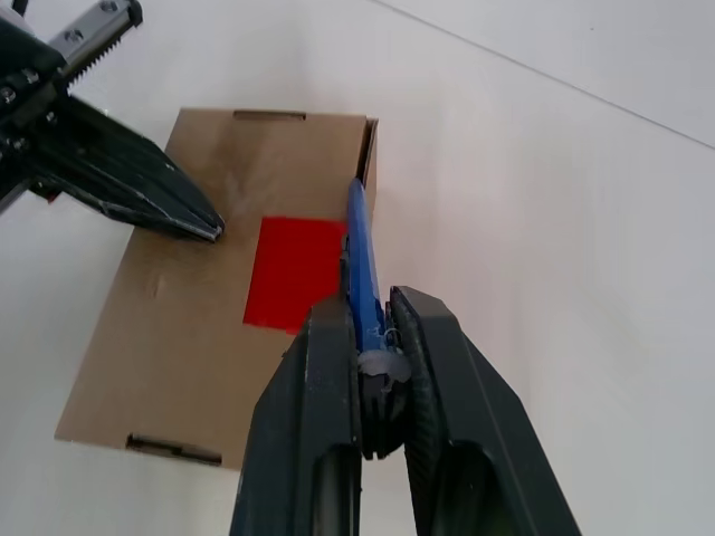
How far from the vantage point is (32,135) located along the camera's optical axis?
15.4cm

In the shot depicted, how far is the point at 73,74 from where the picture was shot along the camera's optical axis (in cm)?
16.0

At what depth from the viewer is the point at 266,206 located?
165 millimetres

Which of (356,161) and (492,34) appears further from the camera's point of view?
(492,34)

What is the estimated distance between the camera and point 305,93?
0.946 ft

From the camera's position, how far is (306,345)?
0.070 metres

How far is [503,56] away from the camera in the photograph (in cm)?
28.0

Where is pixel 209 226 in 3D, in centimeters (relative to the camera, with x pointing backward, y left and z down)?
(-15.8, 5.0, -1.4)

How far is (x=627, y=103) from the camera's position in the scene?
0.252 m

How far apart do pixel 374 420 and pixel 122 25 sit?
184 millimetres

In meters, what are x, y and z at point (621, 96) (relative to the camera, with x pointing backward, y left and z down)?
(-0.255, -0.159, -0.098)

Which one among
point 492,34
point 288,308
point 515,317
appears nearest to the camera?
point 288,308

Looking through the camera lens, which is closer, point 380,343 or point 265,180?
point 380,343

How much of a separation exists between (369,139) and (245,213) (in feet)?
0.186

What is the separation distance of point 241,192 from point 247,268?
33mm

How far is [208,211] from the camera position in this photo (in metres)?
0.159

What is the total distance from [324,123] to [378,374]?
133mm

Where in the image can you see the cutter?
(361, 257)
